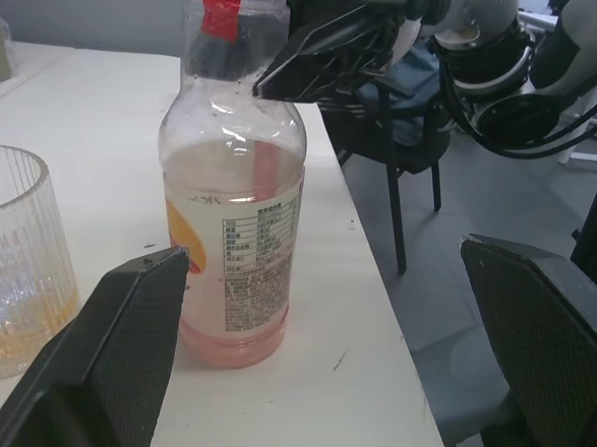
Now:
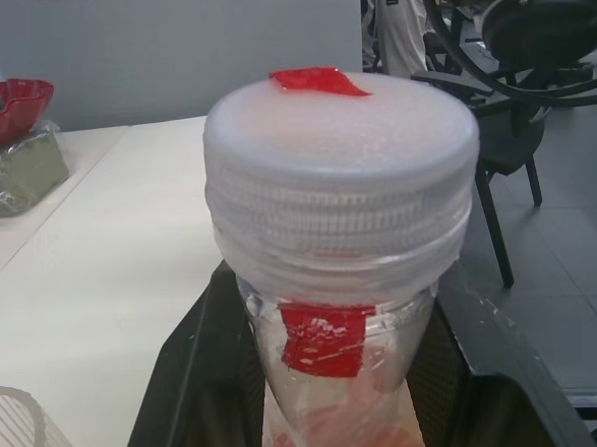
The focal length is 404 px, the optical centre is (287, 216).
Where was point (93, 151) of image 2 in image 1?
[36, 62]
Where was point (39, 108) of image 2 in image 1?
out of view
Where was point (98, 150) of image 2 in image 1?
[41, 62]
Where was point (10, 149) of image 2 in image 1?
out of view
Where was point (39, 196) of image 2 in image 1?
out of view
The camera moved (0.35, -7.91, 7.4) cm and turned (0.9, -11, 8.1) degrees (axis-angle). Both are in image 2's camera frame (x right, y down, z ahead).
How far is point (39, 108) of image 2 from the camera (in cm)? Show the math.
Same point in image 1: out of view, so can't triangulate
Estimated depth ≈ 46.3 cm
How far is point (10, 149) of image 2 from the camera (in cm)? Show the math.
Same point in image 1: out of view, so can't triangulate
Estimated depth ≈ 43.8 cm
